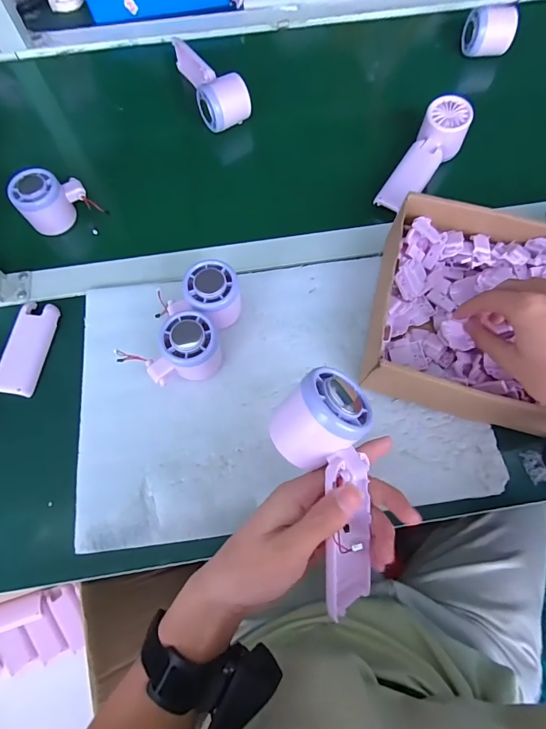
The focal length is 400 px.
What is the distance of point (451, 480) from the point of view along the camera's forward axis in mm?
386

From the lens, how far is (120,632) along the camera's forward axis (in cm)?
44.2

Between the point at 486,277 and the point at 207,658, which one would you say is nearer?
the point at 207,658

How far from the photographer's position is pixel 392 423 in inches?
15.88

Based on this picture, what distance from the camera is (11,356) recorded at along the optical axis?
1.407 ft

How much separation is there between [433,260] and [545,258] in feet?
0.356

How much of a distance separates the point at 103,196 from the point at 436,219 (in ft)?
2.308

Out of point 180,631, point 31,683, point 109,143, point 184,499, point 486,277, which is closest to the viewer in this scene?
point 180,631

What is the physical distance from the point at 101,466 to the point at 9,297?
244mm

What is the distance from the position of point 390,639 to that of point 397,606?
0.056m

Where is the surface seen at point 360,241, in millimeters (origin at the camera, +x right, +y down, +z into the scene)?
(103, -144, 476)

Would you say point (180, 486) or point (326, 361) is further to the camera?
point (326, 361)

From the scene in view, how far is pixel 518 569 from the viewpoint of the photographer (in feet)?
1.699

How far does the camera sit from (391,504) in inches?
11.17

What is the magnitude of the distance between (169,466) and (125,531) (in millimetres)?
70

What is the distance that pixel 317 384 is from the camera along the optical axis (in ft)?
0.893

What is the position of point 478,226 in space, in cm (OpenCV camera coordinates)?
(22.2, -14.9, 43.8)

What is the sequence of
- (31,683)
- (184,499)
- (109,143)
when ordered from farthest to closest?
1. (109,143)
2. (31,683)
3. (184,499)

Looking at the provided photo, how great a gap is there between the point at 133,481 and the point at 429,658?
35.1 cm

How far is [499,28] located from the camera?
572 millimetres

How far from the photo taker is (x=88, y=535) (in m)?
0.375

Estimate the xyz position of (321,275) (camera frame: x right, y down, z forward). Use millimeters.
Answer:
(56, -103, 468)

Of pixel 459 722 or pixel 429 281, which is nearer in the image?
pixel 459 722
